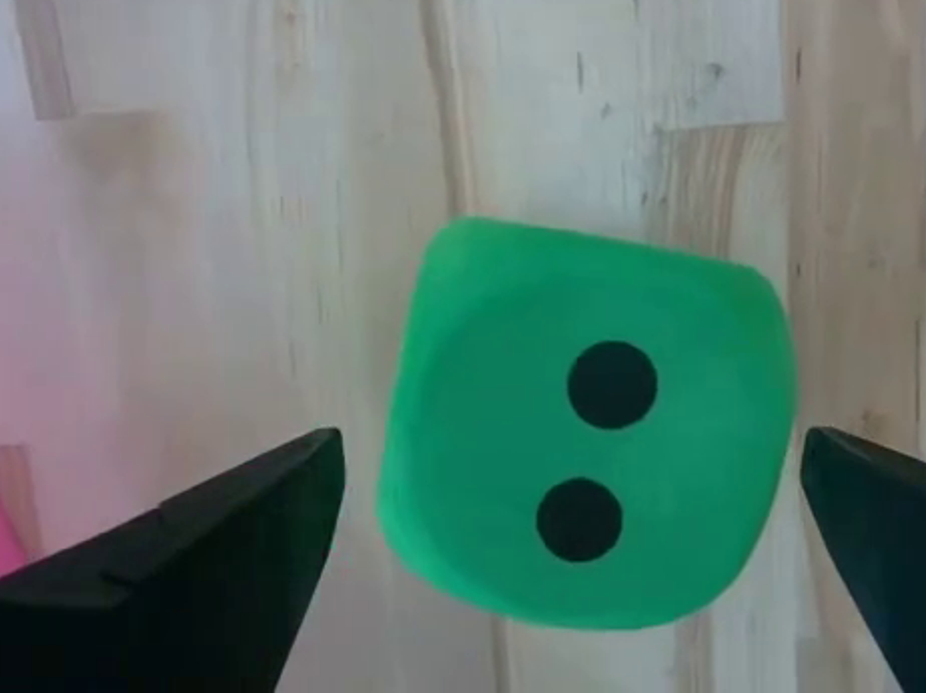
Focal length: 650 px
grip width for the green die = 7.5 cm
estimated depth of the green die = 12.1 cm
